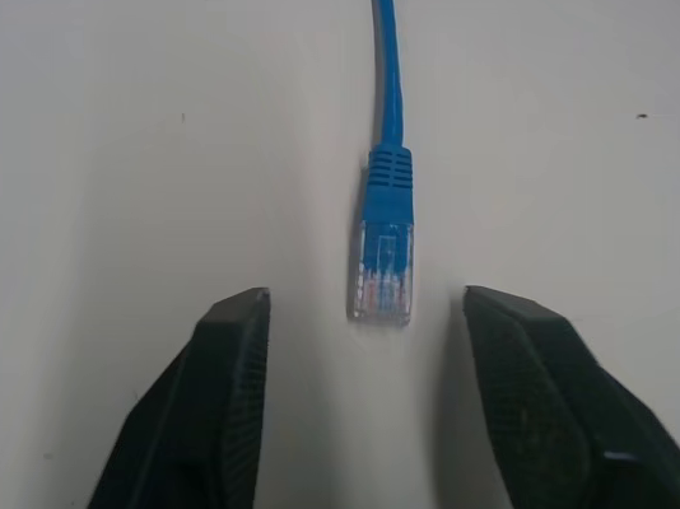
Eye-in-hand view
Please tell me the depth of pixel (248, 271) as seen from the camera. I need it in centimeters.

10.7

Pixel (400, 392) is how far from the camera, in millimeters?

98

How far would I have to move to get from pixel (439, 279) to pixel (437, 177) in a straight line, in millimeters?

25

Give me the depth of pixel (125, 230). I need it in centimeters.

11.0

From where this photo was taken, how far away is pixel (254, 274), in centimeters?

10.7

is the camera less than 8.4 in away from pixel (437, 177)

Yes.

